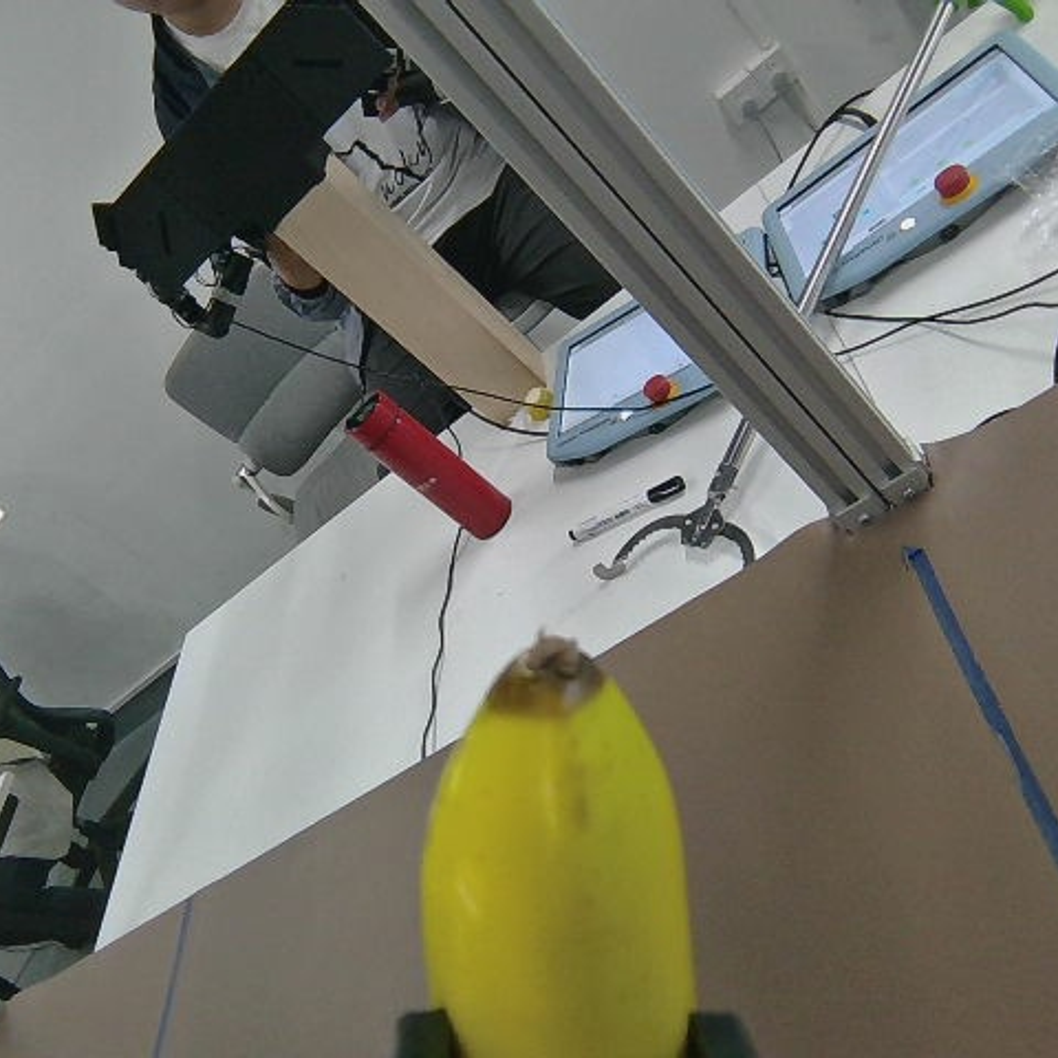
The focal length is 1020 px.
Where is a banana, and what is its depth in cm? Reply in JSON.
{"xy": [556, 931], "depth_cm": 13.0}
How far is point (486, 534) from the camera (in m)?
1.242
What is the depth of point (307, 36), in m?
1.077
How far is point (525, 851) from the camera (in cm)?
13.2
